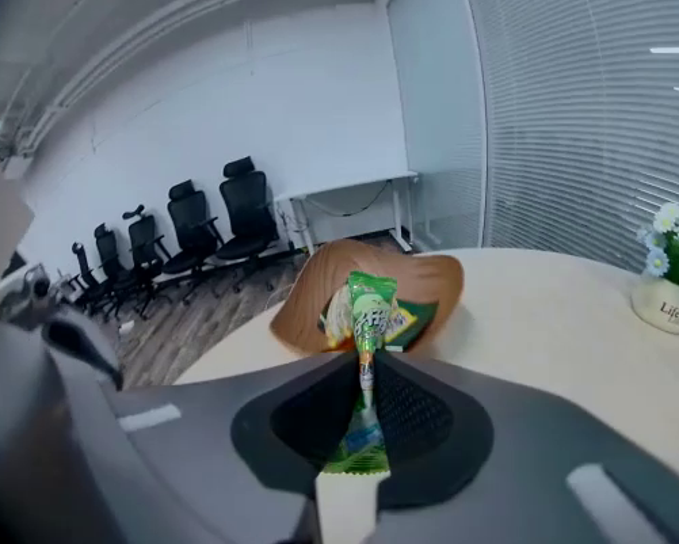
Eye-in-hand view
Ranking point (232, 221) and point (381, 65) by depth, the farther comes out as point (232, 221).
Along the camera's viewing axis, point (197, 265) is 1.9 meters out.
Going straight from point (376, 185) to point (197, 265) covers 1.9 meters.
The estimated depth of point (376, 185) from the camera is 1.8 meters.
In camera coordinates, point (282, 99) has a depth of 1.5 meters.
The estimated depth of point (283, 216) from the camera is 1.7 meters.
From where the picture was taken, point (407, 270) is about 0.3 meters away.
